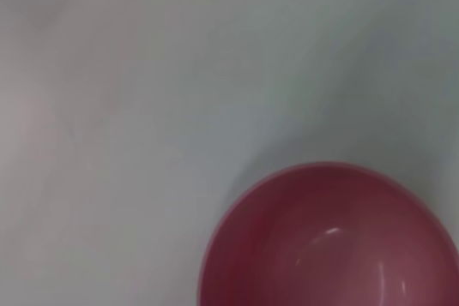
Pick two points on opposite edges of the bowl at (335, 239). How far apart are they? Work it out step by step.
Physical size ~ 13.3 cm
Edge pixels: (215, 234), (449, 234)
Apparent size = 449 - 215 = 234 px
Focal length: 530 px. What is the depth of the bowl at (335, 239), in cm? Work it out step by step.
Depth = focal length * physical size / apparent size = 530 * 13.3 / 234 = 30.1 cm
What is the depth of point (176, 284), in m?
0.370
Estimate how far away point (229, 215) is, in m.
0.315
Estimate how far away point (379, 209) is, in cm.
32.4
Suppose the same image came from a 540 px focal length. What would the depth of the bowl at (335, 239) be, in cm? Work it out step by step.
Depth = focal length * physical size / apparent size = 540 * 13.3 / 234 = 30.7 cm
